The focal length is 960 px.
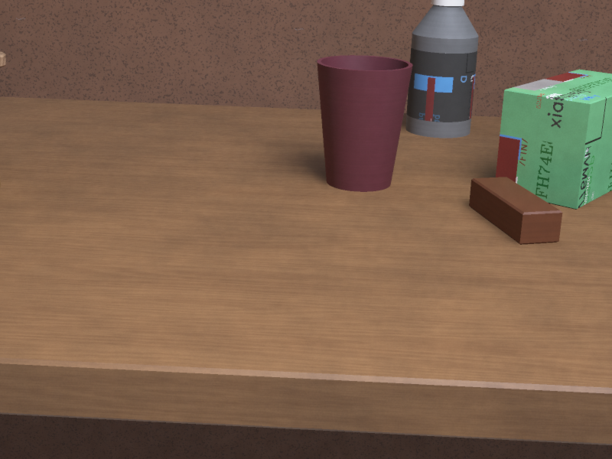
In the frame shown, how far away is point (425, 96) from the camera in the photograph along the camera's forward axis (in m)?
0.884

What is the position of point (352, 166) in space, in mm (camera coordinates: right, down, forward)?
(34, -47, 711)

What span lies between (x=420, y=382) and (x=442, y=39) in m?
0.491

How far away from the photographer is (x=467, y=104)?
89.1 centimetres

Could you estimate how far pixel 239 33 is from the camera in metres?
1.191

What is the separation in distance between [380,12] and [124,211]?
61.6 centimetres

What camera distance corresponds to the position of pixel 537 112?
69.4 cm

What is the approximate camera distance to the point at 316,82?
120.7 cm

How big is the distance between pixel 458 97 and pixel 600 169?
202mm

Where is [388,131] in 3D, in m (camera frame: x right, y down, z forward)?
(0.061, -0.072, 0.705)

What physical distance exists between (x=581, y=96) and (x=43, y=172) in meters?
0.408

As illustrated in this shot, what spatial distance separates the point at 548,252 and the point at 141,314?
26.4 cm

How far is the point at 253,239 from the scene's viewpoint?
2.010 feet

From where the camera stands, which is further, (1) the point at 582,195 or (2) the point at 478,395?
(1) the point at 582,195

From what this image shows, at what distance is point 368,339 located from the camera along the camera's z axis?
1.570 ft

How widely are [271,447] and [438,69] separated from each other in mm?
708

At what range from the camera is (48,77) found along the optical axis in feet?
4.004

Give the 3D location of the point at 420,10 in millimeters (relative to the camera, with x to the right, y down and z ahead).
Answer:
(140, -268, 1172)

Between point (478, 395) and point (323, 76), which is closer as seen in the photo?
point (478, 395)

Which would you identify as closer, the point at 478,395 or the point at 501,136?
the point at 478,395

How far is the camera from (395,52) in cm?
119.0
